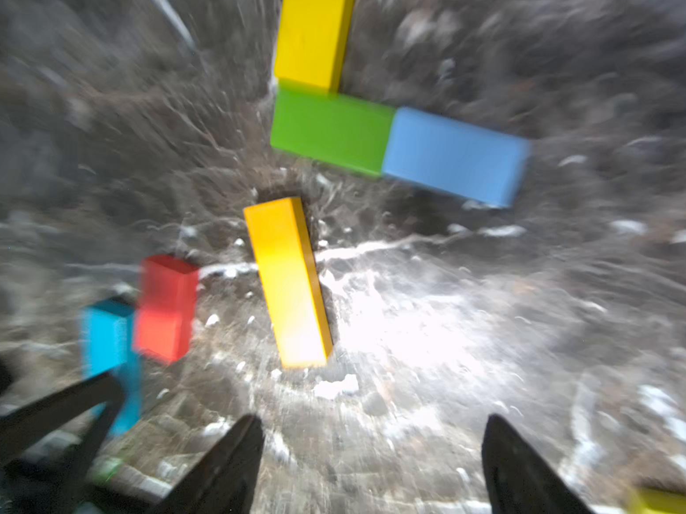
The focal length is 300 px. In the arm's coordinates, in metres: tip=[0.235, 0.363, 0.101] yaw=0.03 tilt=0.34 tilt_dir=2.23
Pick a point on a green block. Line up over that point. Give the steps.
Green block: pixel (331, 130)
Where the gripper would land: (401, 318)
Offset right in the picture ~ -0.035 m
Offset up in the picture ~ 0.097 m
Picture right, in the arm's axes = (cos(yaw), sin(yaw)) = (cos(0.03), sin(0.03)) = (1.000, 0.030)
Picture up, in the arm's axes = (-sin(yaw), cos(yaw)) = (-0.030, 1.000)
Move = offset right * picture right + offset up * picture up = -0.035 * (1.000, 0.030) + 0.097 * (-0.030, 1.000) = (-0.038, 0.096) m
Target = tip + move = (0.235, 0.363) + (-0.038, 0.096) = (0.197, 0.459) m
Distance to move = sqrt((-0.038)**2 + 0.096**2) = 0.103 m
Already lined up (within 0.02 m)? 0.103 >= 0.02, so no
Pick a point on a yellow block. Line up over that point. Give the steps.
Yellow block: pixel (312, 31)
Where the gripper would land: (401, 318)
Offset right in the picture ~ -0.043 m
Offset up in the picture ~ 0.138 m
Picture right, in the arm's axes = (cos(yaw), sin(yaw)) = (cos(0.03), sin(0.03)) = (1.000, 0.030)
Picture up, in the arm's axes = (-sin(yaw), cos(yaw)) = (-0.030, 1.000)
Move = offset right * picture right + offset up * picture up = -0.043 * (1.000, 0.030) + 0.138 * (-0.030, 1.000) = (-0.047, 0.137) m
Target = tip + move = (0.235, 0.363) + (-0.047, 0.137) = (0.188, 0.500) m
Distance to move = sqrt((-0.047)**2 + 0.137**2) = 0.145 m
Already lined up (within 0.02 m)? 0.145 >= 0.02, so no
